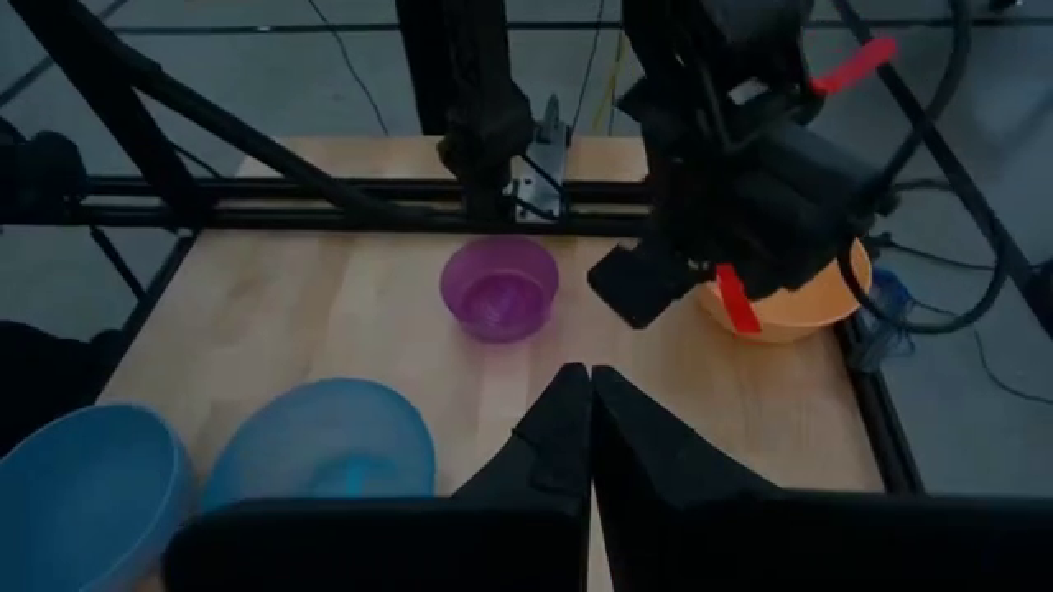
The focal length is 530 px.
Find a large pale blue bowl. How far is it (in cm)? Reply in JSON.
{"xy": [334, 443], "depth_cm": 46.4}
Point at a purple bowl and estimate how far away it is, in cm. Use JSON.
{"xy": [499, 285], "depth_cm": 58.0}
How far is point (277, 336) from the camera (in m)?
0.554
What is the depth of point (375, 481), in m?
0.452
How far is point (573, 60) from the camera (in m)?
2.277
